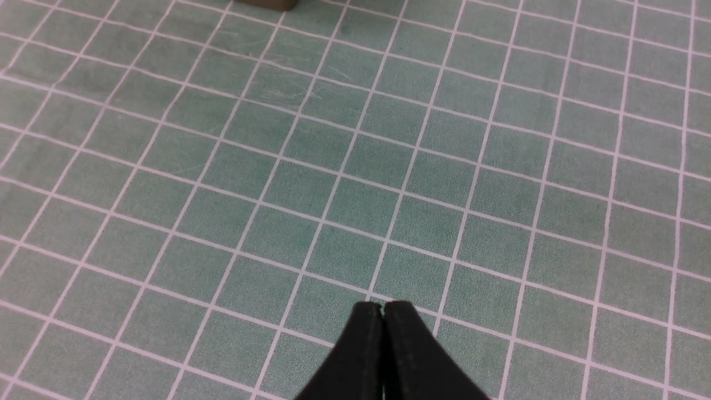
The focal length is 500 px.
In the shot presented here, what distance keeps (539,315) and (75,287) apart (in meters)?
0.307

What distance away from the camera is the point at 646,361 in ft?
1.049

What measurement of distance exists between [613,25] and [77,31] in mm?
455

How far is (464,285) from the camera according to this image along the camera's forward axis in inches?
13.36

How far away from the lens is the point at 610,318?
0.331 meters

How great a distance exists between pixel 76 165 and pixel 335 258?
0.676 feet

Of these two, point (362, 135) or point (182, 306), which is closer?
point (182, 306)

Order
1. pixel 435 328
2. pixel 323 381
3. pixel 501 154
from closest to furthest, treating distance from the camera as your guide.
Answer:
pixel 323 381 < pixel 435 328 < pixel 501 154

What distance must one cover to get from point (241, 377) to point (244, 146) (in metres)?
0.167

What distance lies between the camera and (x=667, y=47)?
0.424 meters

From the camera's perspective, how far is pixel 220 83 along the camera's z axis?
406 millimetres

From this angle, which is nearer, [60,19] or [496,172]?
[496,172]

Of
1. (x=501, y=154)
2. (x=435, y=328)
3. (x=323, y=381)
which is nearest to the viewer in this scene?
(x=323, y=381)

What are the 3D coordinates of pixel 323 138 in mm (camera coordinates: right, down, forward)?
(-33, -55, 386)

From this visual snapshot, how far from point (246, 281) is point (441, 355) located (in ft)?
0.882

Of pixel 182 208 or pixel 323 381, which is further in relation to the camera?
pixel 182 208

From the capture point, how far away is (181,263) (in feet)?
1.132

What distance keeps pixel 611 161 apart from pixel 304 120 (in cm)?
23.4

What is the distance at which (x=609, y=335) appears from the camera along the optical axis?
326mm

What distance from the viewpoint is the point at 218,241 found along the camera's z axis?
0.351 meters

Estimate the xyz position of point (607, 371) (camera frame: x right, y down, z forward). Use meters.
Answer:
(0.151, 0.102, 0.317)

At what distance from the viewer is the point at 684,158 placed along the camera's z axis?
0.381 m

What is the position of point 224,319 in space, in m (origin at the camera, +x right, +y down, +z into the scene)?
(-0.093, 0.072, 0.330)
